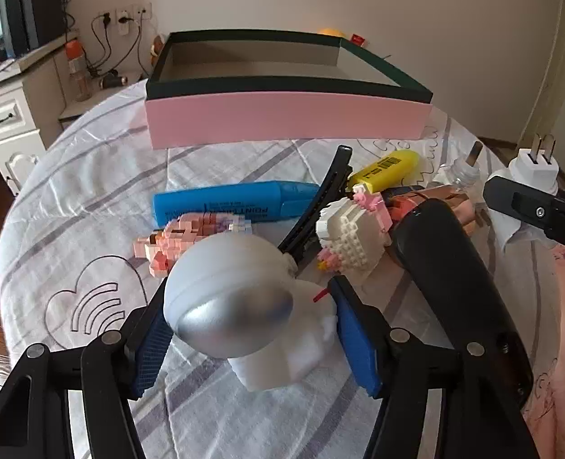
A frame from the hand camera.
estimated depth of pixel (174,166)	19.6 centimetres
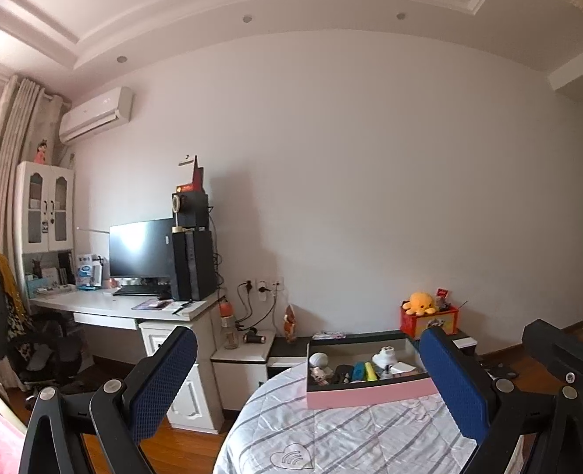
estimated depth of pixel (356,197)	160.8 centimetres
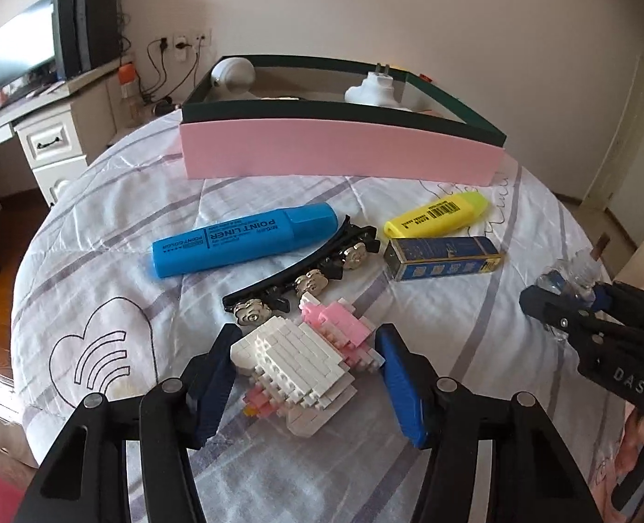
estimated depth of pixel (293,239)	14.8 centimetres
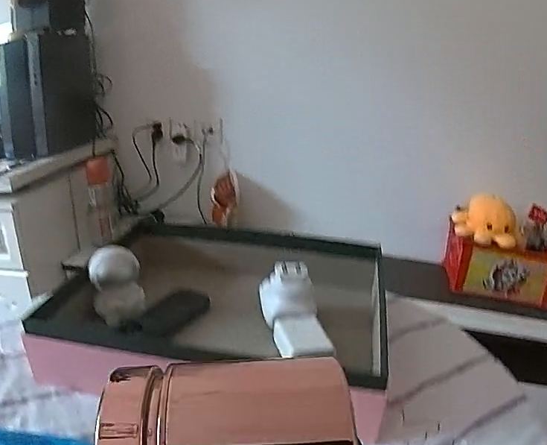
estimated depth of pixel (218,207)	140.0 centimetres
